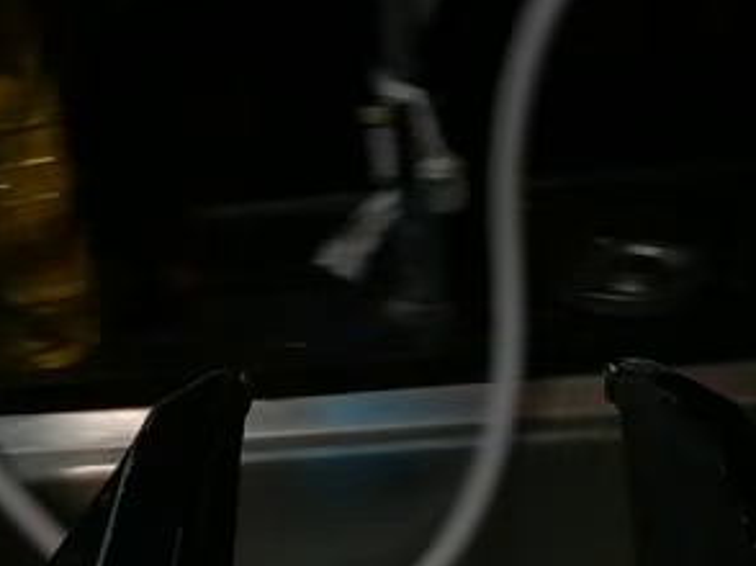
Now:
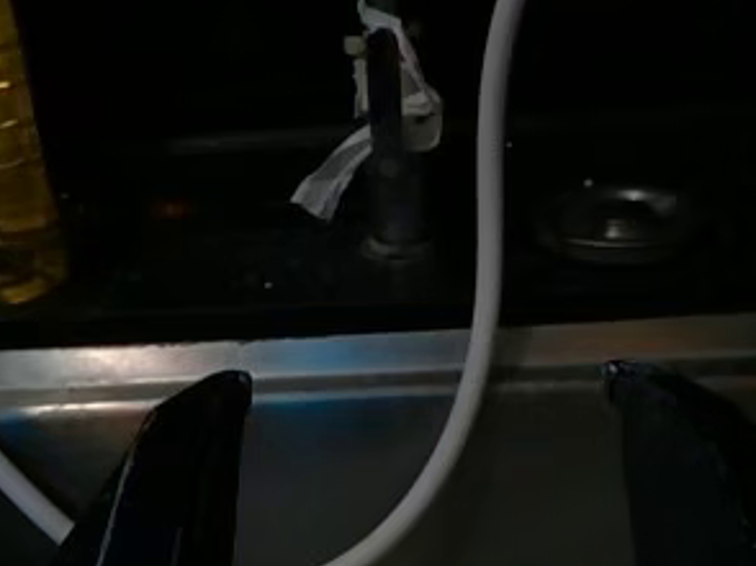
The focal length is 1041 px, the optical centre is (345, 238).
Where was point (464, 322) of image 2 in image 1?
[486, 376]
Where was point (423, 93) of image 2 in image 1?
[446, 158]
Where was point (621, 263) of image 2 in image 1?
[635, 316]
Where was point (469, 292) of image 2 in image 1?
[490, 344]
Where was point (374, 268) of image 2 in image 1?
[397, 327]
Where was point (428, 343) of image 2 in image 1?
[451, 397]
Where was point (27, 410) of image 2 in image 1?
[66, 471]
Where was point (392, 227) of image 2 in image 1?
[414, 287]
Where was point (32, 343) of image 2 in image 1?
[71, 406]
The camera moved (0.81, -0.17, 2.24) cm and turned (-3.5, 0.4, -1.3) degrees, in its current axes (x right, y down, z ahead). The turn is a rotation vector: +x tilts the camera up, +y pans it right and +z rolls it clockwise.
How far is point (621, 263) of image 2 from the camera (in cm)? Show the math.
Same point in image 1: (635, 316)
Lens distortion: small
Corrected for the turn = (635, 316) rotated by (3.5, -0.4, 1.3) degrees = (625, 259)
Parallax in x = 625 - 621 = 4 px, too small to triangulate
Depth by eye: about 48.0 cm
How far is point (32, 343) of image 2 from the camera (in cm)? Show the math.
Same point in image 1: (71, 406)
Lens distortion: small
Corrected for the turn = (71, 406) rotated by (3.5, -0.4, 1.3) degrees = (62, 335)
Parallax in x = 62 - 32 = 30 px
Pixels from centre = 62 - 345 = -283 px
Depth = (focal length * move right - pixels from centre * move ahead) / parallax = (1041 * 0.81 - (-283) * 2.24) / 30 = (843.21 - (-633.92)) / 30 = 1477.13 / 30 = 49.2 cm
